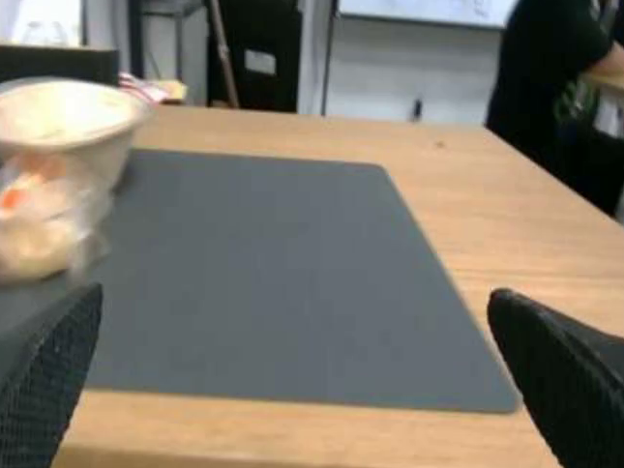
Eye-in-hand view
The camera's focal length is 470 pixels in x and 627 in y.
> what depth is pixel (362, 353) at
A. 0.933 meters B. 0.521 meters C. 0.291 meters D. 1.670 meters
C
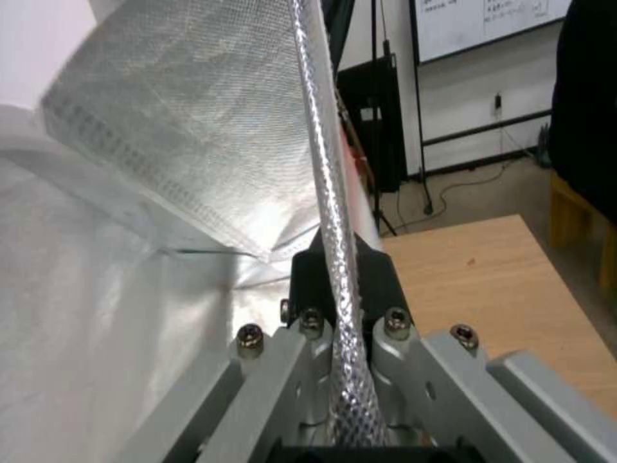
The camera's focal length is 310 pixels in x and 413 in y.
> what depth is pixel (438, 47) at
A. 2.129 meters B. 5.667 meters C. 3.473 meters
A
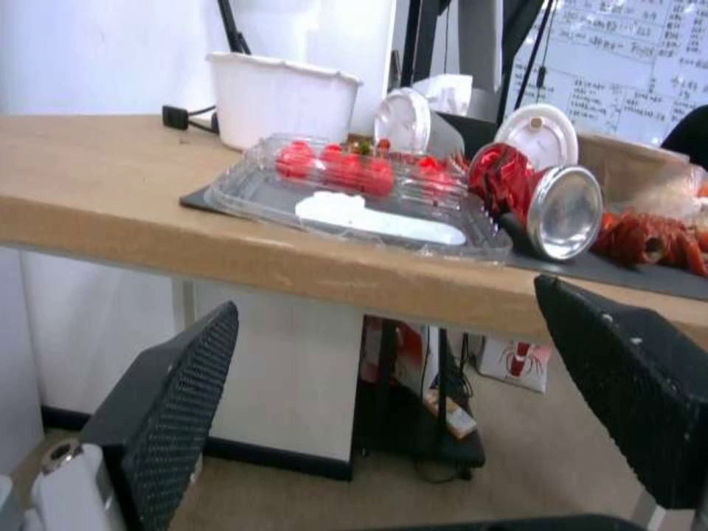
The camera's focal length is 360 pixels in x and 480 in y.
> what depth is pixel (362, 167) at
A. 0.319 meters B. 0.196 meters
A
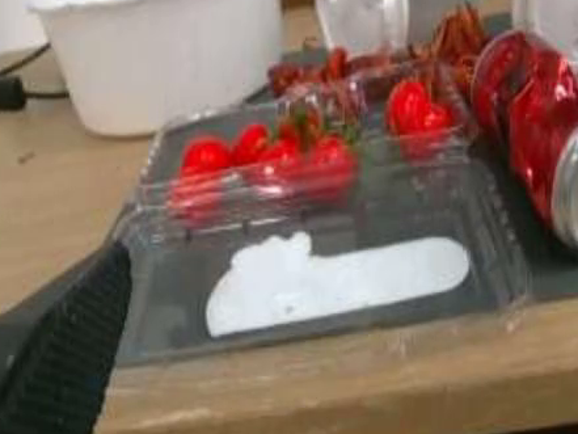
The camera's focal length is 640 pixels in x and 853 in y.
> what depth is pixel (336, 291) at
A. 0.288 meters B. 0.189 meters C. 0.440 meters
A
